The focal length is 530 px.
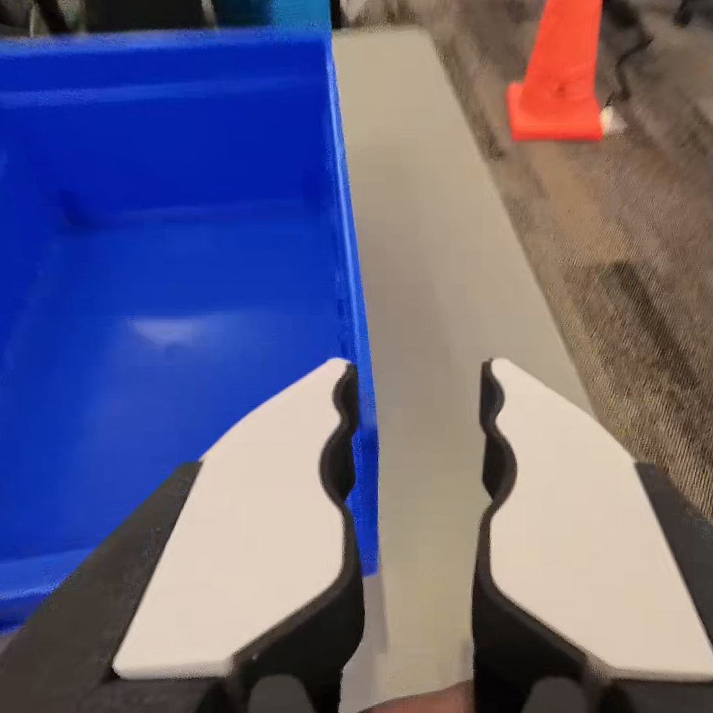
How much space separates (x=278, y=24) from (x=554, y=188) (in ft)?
3.590

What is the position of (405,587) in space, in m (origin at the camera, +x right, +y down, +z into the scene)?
(0.022, 0.100, 0.217)

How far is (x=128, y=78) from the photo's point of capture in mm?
343

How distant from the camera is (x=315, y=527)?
79 millimetres

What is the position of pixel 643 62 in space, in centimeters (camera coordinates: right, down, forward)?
(112.2, -112.0, 204.5)

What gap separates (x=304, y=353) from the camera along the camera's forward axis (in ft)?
1.006

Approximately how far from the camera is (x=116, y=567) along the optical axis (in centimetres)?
7.6

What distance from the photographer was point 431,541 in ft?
0.750

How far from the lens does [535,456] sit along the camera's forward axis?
0.294 feet

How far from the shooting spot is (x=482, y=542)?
0.074 metres

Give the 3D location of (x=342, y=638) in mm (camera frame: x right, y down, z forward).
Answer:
(-1, 39, 71)

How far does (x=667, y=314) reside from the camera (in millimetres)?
1205

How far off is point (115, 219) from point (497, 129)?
5.453 ft

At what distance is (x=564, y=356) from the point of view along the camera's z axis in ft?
0.952
